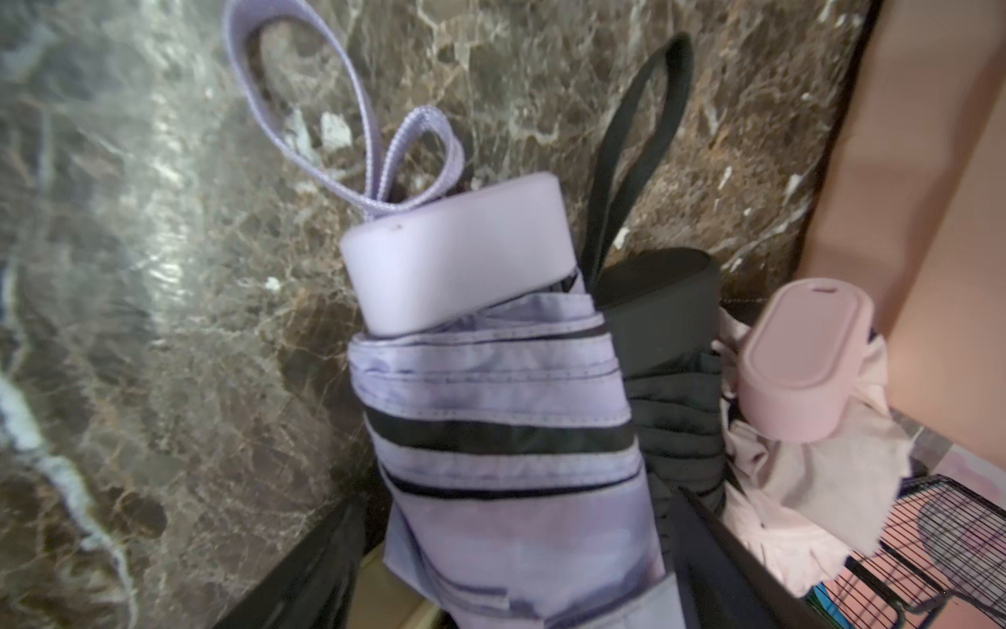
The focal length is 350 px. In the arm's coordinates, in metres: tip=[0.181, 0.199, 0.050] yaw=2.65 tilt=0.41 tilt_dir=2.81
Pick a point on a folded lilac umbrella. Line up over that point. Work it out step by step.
Folded lilac umbrella: at (500, 425)
Spot straight below the gripper: (517, 520)
Gap right in the image ≈ -0.006 m
Gap up in the image ≈ 0.032 m
Image right, in the arm's axes = (cos(yaw), sin(yaw)) = (cos(2.65), sin(2.65)) = (-0.882, 0.472)
Image up, in the arm's axes = (-sin(yaw), cos(yaw)) = (-0.472, -0.882)
Move = gap right × image right + gap up × image up = -0.006 × (-0.882, 0.472) + 0.032 × (-0.472, -0.882) = (-0.010, -0.031) m
Target = tip + move = (0.181, 0.199) + (-0.010, -0.031) = (0.171, 0.168) m
Distance to move = √((-0.010)² + (-0.031)²) = 0.033 m
Lined up to begin with (within 0.02 m)? 0.033 ≥ 0.02, so no
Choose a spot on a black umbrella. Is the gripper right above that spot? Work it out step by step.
Black umbrella: at (670, 326)
Spot straight below the gripper: (517, 520)
Gap right in the image ≈ 0.052 m
Gap up in the image ≈ 0.041 m
Image right, in the arm's axes = (cos(yaw), sin(yaw)) = (cos(2.65), sin(2.65)) = (-0.882, 0.472)
Image up, in the arm's axes = (-sin(yaw), cos(yaw)) = (-0.472, -0.882)
Move = gap right × image right + gap up × image up = 0.052 × (-0.882, 0.472) + 0.041 × (-0.472, -0.882) = (-0.065, -0.012) m
Target = tip + move = (0.181, 0.199) + (-0.065, -0.012) = (0.116, 0.187) m
Distance to move = √((-0.065)² + (-0.012)²) = 0.066 m
Lined up (within 0.02 m)? 0.066 ≥ 0.02, so no
